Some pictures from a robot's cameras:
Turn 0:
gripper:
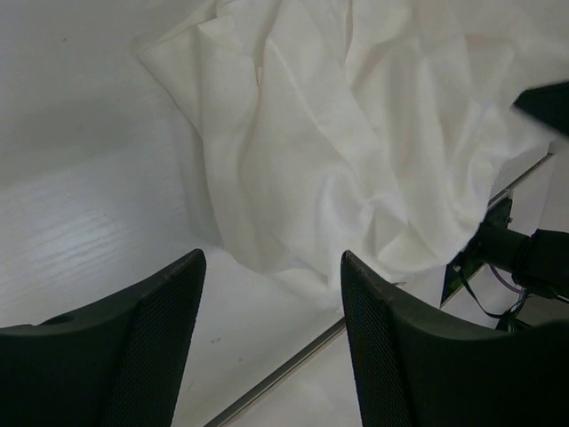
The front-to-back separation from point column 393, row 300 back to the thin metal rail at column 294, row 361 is 26.5 centimeters.
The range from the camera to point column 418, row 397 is 6.5 centimeters.
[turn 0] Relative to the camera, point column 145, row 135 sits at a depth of 19.7 centimeters.
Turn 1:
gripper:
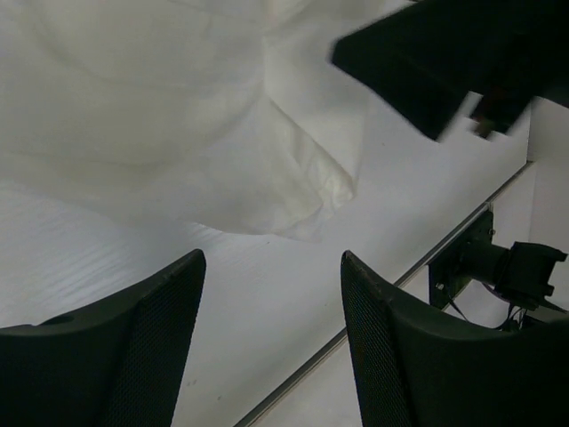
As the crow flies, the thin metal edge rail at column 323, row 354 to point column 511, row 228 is 51.8 centimeters.
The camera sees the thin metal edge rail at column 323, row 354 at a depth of 40.6 centimeters.
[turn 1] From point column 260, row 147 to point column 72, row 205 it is 14.2 centimeters.
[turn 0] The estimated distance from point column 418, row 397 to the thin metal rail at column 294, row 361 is 31.4 centimeters.
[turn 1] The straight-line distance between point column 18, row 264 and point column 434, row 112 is 24.4 centimeters.
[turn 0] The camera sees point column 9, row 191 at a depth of 16.6 centimeters.
